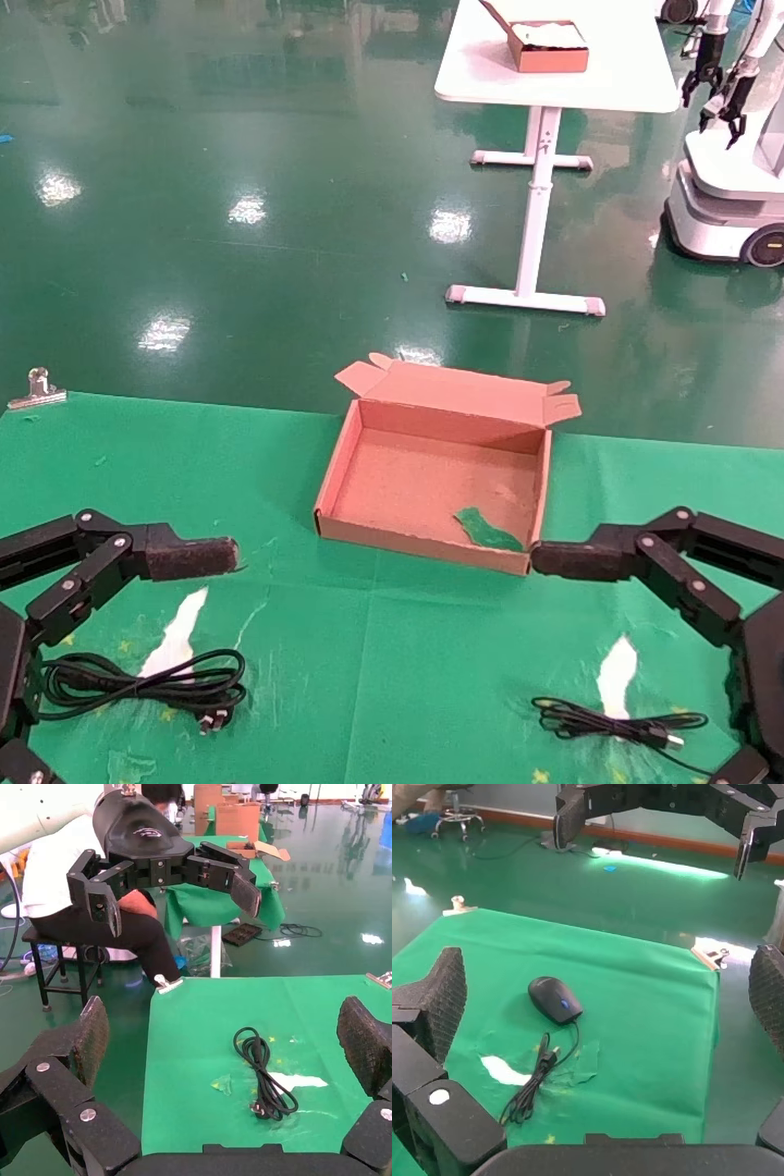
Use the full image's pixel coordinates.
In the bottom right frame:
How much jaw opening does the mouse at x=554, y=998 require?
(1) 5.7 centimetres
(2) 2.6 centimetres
(1) 5.7 centimetres

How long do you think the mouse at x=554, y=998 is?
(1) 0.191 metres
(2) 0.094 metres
(2) 0.094 metres

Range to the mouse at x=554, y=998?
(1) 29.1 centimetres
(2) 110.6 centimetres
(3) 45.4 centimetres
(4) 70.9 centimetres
(4) 70.9 centimetres

